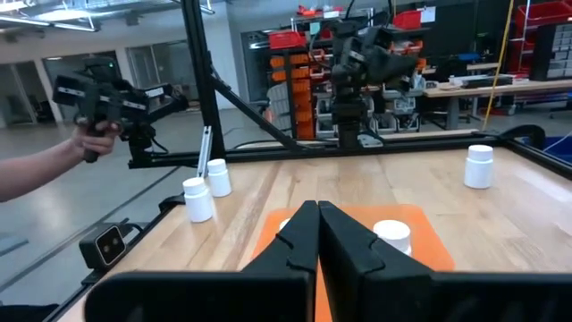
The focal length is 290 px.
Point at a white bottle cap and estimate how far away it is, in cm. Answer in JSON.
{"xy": [391, 231], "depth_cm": 29.9}
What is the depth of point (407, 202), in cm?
48.9
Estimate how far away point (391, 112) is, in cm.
237.0
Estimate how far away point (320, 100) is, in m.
2.433
